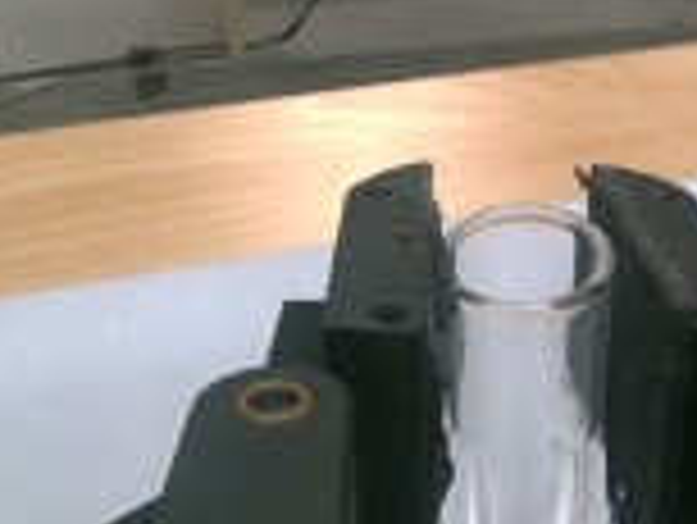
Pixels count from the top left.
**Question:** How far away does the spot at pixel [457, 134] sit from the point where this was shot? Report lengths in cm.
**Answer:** Roughly 36.0 centimetres from the viewpoint.

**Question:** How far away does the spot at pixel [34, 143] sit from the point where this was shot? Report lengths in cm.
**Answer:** The depth is 35.2 centimetres.

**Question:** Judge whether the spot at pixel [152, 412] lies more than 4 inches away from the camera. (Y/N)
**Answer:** Y

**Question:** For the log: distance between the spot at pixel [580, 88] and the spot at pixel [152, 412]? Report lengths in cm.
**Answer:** Just about 22.4 centimetres.

